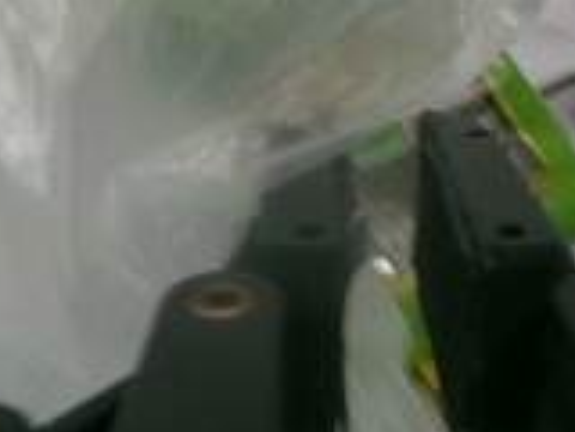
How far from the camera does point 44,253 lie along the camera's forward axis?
0.616 ft

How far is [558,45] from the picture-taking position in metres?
0.265

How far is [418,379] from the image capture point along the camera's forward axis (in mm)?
201

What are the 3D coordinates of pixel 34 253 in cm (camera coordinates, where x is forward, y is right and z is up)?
(18.8, -6.0, -0.9)

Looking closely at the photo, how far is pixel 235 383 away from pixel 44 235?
138mm

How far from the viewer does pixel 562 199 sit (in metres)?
0.219

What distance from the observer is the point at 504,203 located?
0.276 feet

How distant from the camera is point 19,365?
18.1 cm

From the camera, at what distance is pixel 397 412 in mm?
199

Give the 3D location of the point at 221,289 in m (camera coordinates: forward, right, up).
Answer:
(0.074, -0.006, -0.007)

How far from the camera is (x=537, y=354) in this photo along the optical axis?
0.079 m

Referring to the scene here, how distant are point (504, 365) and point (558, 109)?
19.4cm

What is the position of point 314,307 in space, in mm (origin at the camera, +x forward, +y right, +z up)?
(80, 3, -9)

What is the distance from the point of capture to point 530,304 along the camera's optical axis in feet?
0.251
